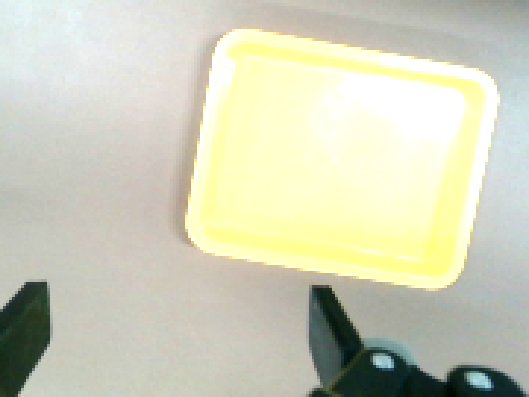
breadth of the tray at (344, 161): 332mm.
